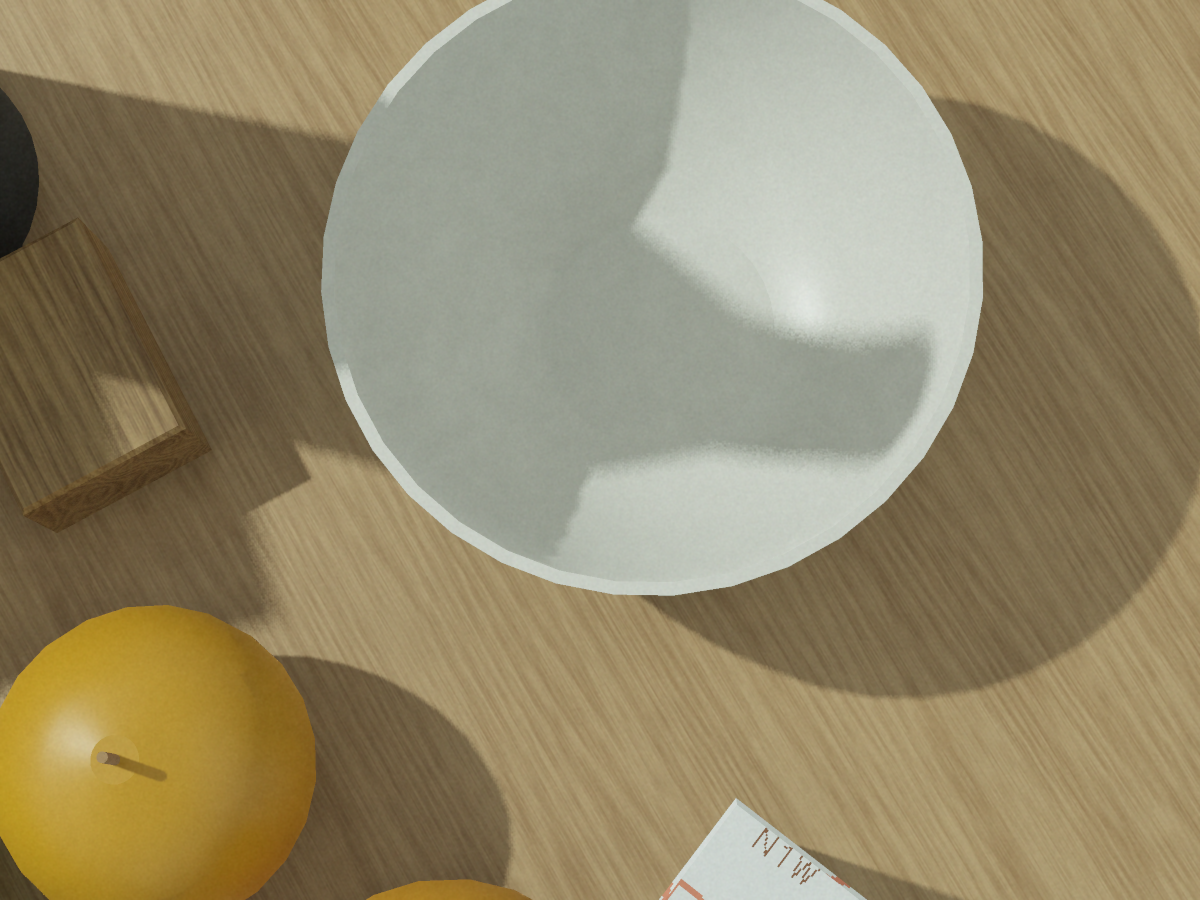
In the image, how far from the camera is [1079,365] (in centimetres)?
56.6

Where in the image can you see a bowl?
[652,284]

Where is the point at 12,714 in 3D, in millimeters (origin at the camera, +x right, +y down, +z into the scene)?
(-133, 60, 504)

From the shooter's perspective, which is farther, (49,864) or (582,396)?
(582,396)

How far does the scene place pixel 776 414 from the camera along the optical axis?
1.843ft

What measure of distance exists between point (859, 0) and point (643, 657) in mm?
182

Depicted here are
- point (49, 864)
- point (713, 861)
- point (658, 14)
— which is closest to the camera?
point (713, 861)

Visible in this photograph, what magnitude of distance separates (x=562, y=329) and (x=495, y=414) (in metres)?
0.030

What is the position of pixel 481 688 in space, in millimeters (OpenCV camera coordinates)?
(-30, 60, 559)

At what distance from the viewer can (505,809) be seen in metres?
0.553

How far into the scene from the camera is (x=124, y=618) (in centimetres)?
51.4

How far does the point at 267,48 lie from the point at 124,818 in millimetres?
216

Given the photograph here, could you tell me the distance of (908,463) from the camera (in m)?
0.499

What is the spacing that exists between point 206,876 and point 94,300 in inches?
5.79

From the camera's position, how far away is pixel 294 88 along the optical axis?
59.1 cm

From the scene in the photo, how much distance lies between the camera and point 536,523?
53.9cm

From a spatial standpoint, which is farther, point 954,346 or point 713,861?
point 954,346

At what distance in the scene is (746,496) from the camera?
55.0 cm
